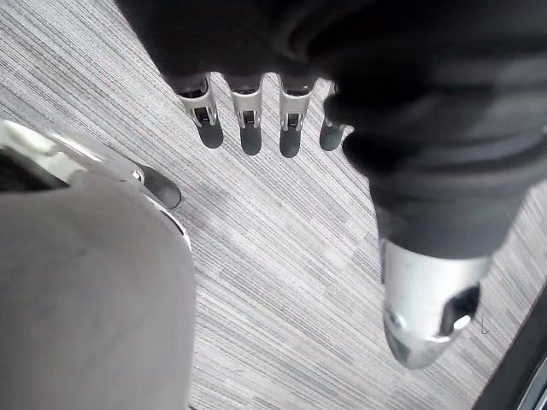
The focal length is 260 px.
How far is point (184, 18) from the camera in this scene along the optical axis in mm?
67

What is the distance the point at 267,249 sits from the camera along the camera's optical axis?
61.8cm

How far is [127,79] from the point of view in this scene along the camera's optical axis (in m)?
0.51

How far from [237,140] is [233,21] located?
0.52 metres

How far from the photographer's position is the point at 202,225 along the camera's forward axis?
565mm

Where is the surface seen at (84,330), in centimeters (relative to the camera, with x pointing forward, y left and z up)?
(9.2, 7.0, -4.2)

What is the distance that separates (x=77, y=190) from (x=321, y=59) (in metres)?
0.16

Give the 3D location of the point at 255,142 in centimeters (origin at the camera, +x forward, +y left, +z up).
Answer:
(17.6, 1.7, 4.8)

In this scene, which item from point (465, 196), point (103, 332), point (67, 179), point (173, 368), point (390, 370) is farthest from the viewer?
point (390, 370)

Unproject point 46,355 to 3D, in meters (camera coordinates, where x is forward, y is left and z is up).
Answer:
(0.080, 0.073, -0.044)

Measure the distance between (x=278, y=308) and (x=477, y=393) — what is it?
86.8 cm

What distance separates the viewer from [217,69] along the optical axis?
0.09 meters

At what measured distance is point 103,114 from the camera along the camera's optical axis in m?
0.50

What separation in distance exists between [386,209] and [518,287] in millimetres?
1241

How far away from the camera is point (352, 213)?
26.73 inches

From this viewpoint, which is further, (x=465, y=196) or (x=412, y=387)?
(x=412, y=387)

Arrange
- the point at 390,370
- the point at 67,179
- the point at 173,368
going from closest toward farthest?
1. the point at 173,368
2. the point at 67,179
3. the point at 390,370

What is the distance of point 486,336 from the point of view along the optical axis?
908 millimetres

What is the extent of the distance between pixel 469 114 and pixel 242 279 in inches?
23.55

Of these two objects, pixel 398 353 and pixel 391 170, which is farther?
pixel 398 353

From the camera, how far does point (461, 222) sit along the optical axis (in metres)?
0.07

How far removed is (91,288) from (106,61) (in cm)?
57.3

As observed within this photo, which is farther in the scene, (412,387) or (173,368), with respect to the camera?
(412,387)
